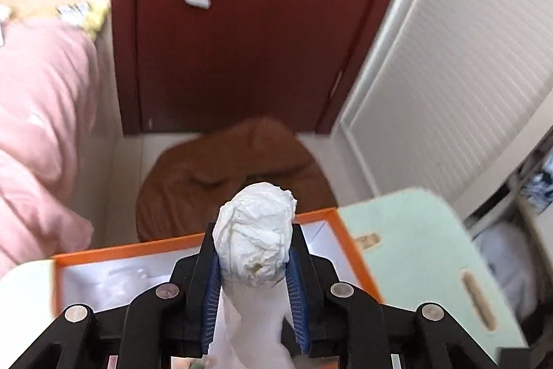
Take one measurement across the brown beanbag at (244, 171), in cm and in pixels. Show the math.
Real size ≈ 46.2 cm
Opposite edges: (139, 190), (315, 160)
Size in pixels = √((315 - 139)² + (190 - 160)²) = 179 px
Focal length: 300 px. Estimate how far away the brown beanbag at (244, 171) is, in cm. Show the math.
Distance from the camera = focal length · real size / size in pixels = 300 · 46.2 / 179 = 77.4 cm
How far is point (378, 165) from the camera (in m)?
0.958
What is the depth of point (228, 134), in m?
0.843
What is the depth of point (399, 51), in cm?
82.8
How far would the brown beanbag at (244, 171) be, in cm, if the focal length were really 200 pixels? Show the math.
Distance from the camera = focal length · real size / size in pixels = 200 · 46.2 / 179 = 51.6 cm
